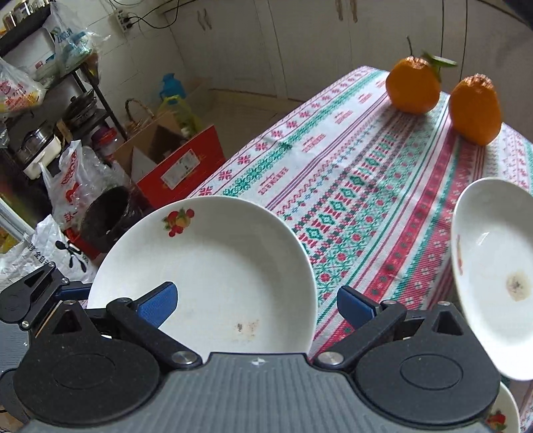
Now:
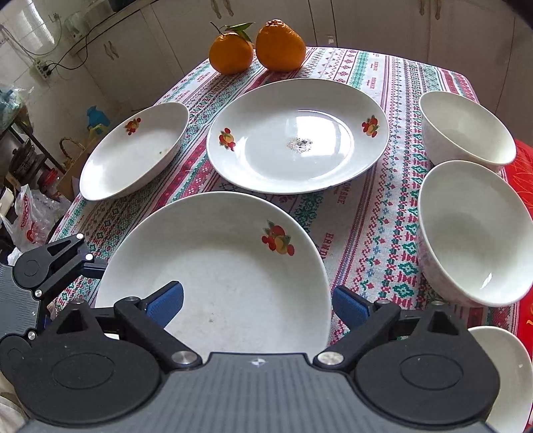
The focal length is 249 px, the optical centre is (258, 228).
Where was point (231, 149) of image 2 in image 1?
[461, 272]
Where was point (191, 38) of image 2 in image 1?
[301, 31]
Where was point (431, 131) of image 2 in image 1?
out of view
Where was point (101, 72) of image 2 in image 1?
[187, 40]
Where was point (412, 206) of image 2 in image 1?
out of view
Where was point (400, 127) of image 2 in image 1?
out of view
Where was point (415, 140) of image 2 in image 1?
out of view
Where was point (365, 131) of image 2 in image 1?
out of view
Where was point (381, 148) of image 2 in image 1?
out of view
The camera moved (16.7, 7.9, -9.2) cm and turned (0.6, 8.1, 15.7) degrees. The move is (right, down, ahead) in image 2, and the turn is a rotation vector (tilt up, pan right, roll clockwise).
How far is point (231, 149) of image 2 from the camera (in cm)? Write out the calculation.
Match in image 1: (461, 272)
Lens distortion: too large to triangulate
Depth ~ 25.4 cm
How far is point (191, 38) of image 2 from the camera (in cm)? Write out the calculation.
Match in image 1: (301, 31)
Lens distortion: too large to triangulate
Depth ~ 93.6 cm
